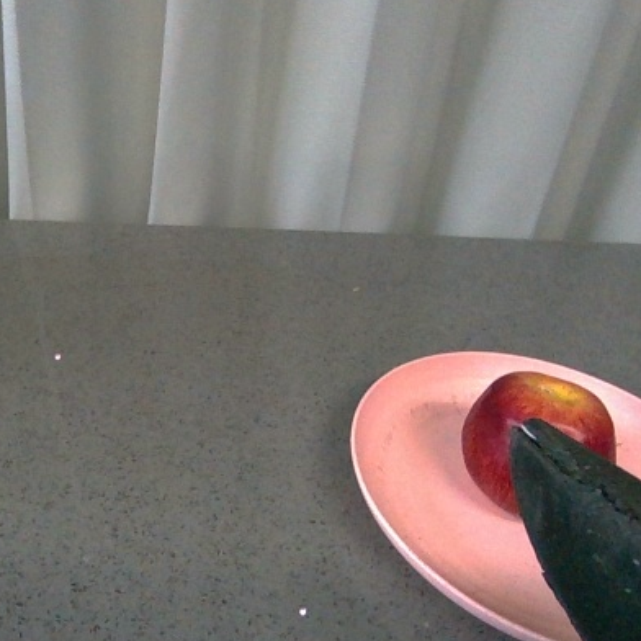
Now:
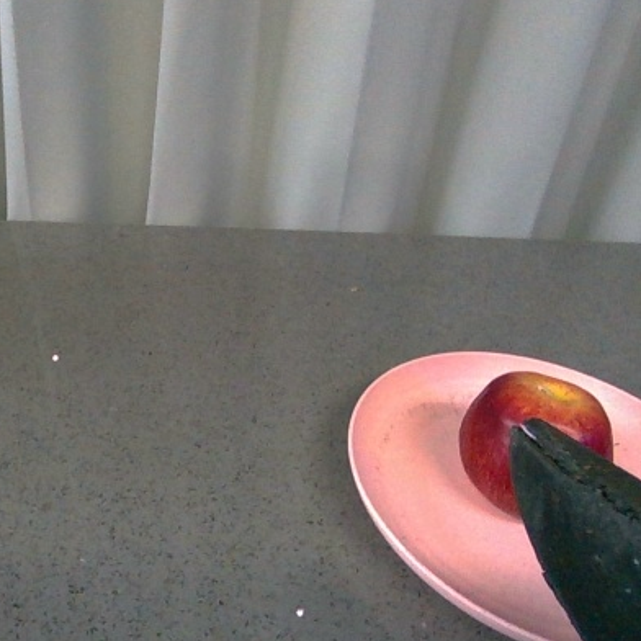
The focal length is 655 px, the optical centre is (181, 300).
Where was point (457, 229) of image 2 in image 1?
[458, 230]
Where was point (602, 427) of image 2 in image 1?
[605, 427]
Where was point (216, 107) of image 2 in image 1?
[219, 106]
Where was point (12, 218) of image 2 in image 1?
[14, 217]
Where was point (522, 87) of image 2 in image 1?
[524, 87]
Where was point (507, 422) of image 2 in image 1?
[509, 422]
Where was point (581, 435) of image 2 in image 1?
[583, 436]
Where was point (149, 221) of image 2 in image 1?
[151, 220]
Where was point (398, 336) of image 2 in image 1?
[400, 335]
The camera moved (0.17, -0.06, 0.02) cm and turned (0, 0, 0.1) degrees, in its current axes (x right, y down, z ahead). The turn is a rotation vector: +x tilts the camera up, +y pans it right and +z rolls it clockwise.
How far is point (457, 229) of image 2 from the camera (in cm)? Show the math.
Same point in image 1: (458, 230)
Lens distortion: small
Corrected for the turn = (458, 230) rotated by (0, 0, -0.1) degrees = (458, 230)
Parallax in x = 458 − 457 = 1 px, too small to triangulate
Estimated depth ≈ 71.2 cm
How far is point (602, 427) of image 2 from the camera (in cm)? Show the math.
Same point in image 1: (605, 427)
Lens distortion: small
Corrected for the turn = (605, 427) rotated by (0, 0, -0.1) degrees = (605, 426)
Parallax in x = 605 − 602 = 3 px, too small to triangulate
Estimated depth ≈ 34.6 cm
